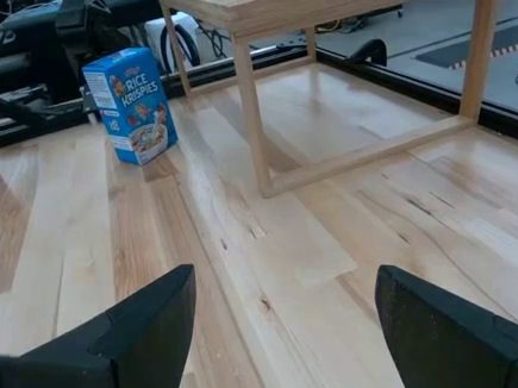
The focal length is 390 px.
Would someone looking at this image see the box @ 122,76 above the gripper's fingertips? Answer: yes
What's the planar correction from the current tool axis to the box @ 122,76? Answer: 157 millimeters to the left / 53 millimeters up
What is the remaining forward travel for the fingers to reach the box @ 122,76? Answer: 368 millimeters
